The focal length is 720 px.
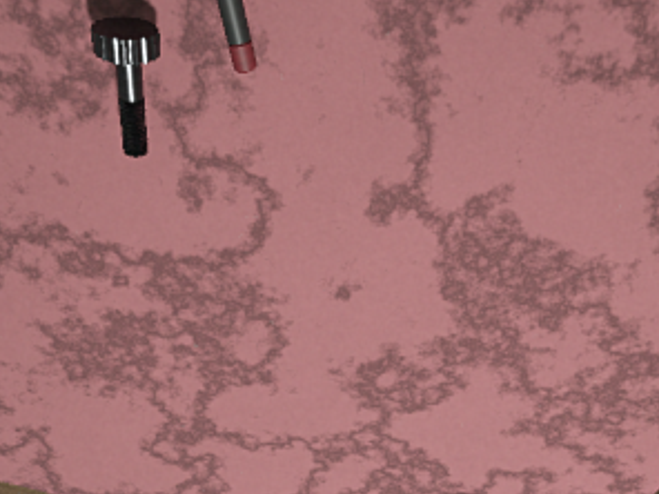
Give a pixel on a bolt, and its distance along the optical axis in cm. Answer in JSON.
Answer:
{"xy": [128, 52], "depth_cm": 26.9}

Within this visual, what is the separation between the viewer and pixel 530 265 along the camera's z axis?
13.13 inches

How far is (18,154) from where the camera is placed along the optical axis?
322 millimetres

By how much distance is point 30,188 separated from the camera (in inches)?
13.05

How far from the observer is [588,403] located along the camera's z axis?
382mm

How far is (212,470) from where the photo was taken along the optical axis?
1.437 ft
